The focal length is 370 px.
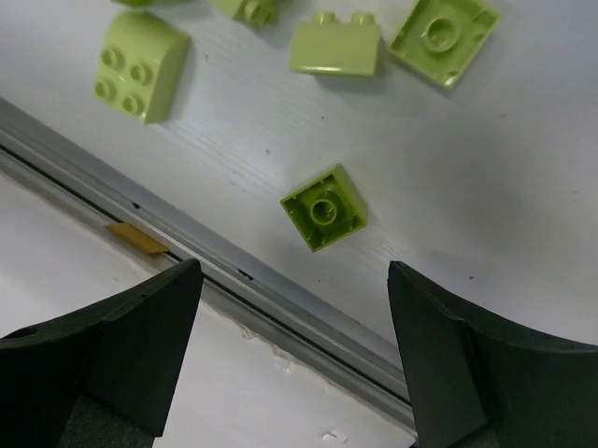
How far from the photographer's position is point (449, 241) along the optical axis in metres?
0.193

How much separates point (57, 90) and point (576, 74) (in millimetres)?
268

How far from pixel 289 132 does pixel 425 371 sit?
133 mm

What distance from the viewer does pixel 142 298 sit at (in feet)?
0.326

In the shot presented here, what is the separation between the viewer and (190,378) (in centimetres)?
25.8

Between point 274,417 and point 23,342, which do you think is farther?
point 274,417

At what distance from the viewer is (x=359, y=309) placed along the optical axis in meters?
0.218

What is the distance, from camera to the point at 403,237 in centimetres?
19.8

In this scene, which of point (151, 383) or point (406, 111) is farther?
point (406, 111)

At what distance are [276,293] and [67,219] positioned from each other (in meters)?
0.143

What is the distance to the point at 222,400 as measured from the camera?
0.849ft

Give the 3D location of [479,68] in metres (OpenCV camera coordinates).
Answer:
(0.078, -0.069, 0.164)

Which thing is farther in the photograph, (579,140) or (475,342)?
(579,140)

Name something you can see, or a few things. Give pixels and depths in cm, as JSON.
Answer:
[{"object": "metal rail", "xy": [234, 271], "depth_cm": 23.1}]

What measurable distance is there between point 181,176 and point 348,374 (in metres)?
0.162

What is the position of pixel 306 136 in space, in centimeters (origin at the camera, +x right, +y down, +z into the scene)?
(0.0, -4.4, 19.0)

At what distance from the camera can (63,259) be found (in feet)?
0.806

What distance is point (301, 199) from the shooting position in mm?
187
